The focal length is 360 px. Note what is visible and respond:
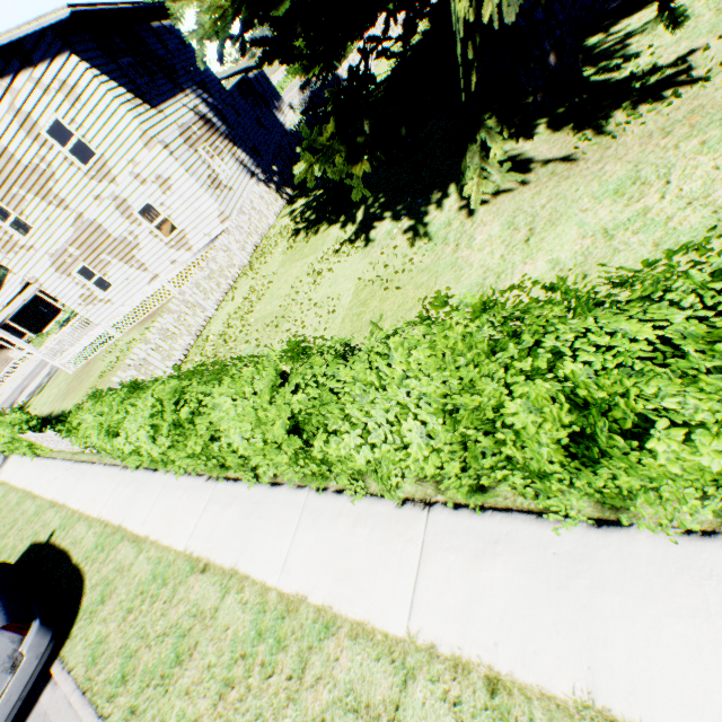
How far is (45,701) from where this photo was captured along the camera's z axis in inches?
217

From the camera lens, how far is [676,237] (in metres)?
3.98

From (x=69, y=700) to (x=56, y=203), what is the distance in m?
16.8

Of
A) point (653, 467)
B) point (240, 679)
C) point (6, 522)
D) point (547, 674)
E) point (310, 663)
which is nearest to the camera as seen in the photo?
point (653, 467)

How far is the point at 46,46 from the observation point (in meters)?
11.2

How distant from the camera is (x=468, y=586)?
3070 millimetres

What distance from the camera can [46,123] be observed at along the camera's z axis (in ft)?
41.5

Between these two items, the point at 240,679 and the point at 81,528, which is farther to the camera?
the point at 81,528

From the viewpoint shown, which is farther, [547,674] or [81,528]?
[81,528]

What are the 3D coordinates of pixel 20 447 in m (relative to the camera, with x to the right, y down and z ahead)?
(-12.29, 3.12, 13.04)

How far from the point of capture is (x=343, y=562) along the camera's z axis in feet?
12.7

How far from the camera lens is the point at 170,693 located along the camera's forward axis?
4156 mm

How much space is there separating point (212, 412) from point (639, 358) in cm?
395

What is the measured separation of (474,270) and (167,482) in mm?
6906

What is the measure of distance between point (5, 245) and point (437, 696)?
22.3 m

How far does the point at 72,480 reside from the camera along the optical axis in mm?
10328

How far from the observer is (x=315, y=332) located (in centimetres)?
741

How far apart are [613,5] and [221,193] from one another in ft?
45.0

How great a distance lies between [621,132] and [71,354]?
25.9 m

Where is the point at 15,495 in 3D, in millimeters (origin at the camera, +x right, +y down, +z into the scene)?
(-12257, 4779, 12797)

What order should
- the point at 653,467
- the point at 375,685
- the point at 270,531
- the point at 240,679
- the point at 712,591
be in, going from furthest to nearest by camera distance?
the point at 270,531
the point at 240,679
the point at 375,685
the point at 712,591
the point at 653,467

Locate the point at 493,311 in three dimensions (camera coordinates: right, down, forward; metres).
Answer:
(0.94, -0.35, 2.56)

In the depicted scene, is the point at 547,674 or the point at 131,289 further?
the point at 131,289
